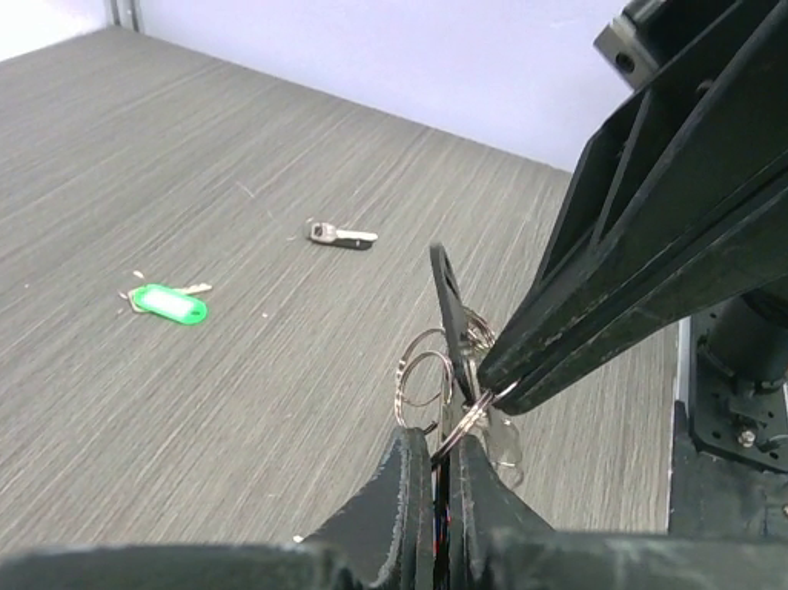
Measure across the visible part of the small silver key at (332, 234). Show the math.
True size ~ 5.2 cm
Edge pixels: (309, 230), (374, 243)
Apparent size = sqrt((374 - 309)**2 + (243 - 230)**2) = 66 px
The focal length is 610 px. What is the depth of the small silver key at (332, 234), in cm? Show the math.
Distance = focal length * true size / apparent size = 610 * 5.2 / 66 = 48.1 cm
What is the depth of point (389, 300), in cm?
44.6
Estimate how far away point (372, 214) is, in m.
0.522
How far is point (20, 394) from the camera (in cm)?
32.8
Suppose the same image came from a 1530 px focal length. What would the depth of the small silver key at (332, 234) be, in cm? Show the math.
Distance = focal length * true size / apparent size = 1530 * 5.2 / 66 = 120.5 cm
